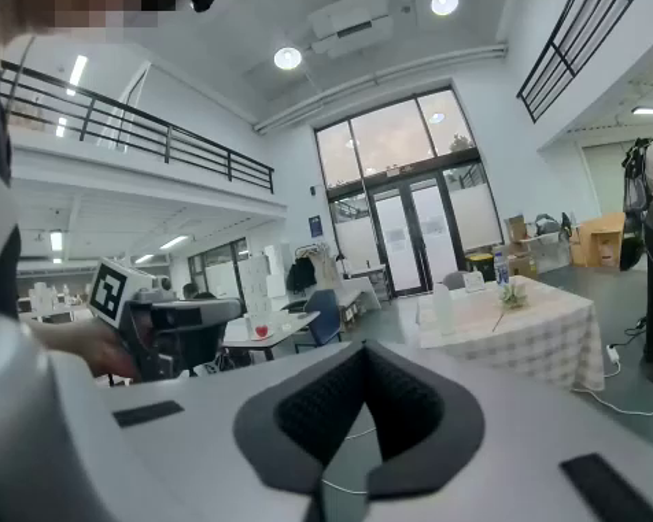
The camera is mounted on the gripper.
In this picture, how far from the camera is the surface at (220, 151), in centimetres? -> Roughly 365.3 centimetres.
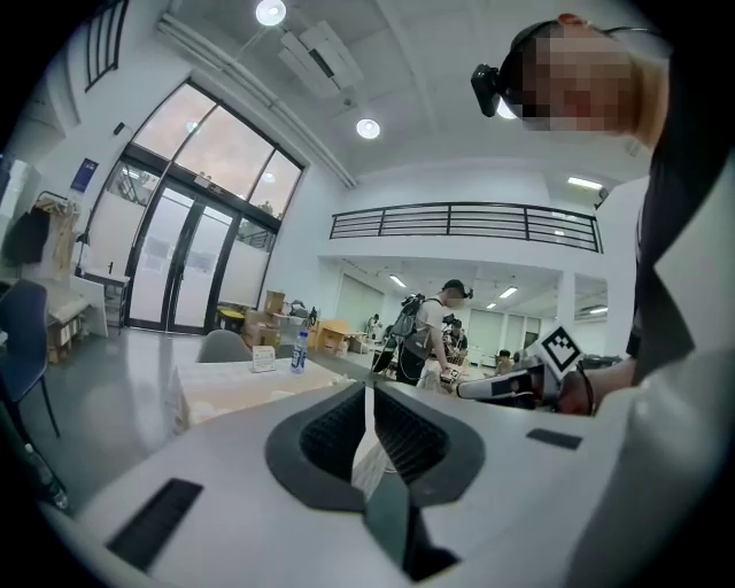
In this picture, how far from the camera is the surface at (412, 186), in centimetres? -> Roughly 381.3 centimetres.
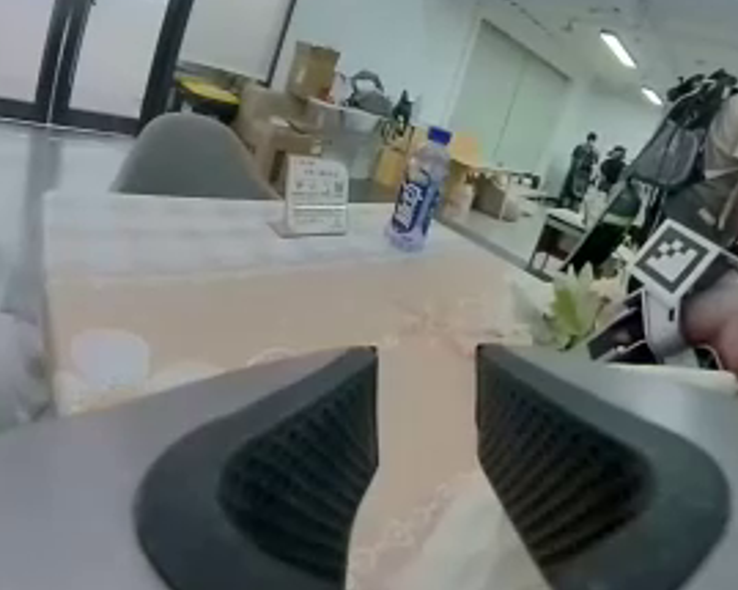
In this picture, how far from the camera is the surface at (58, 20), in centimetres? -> Roughly 220.2 centimetres.
